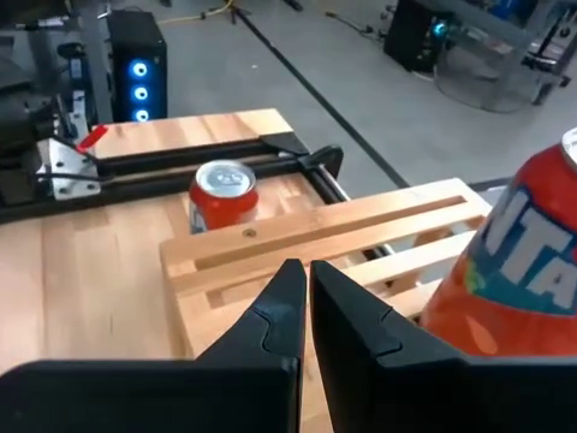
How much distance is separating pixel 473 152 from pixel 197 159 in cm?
229.5

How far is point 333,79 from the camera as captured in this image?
2.933m

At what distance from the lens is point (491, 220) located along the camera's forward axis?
0.167m

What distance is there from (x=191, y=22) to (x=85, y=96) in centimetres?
211.6

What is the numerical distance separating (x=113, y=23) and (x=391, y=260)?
2.060 metres

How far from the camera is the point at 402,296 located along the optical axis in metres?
0.236

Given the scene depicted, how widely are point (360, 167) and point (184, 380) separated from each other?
2164 millimetres

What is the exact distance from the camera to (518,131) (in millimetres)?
2747

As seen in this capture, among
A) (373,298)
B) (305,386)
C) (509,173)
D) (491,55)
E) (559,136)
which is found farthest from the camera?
(491,55)

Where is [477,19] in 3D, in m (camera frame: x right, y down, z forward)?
(1.399, -1.454, 2.880)

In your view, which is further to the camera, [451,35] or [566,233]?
[451,35]

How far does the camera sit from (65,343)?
350mm

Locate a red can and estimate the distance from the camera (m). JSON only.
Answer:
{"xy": [222, 196], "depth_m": 0.349}

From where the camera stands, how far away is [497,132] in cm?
268.4

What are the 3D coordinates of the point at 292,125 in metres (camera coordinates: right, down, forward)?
(0.024, -0.550, 2.357)

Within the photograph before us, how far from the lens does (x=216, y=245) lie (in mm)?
243

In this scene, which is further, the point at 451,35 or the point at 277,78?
the point at 451,35

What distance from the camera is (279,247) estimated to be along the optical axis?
0.826 ft
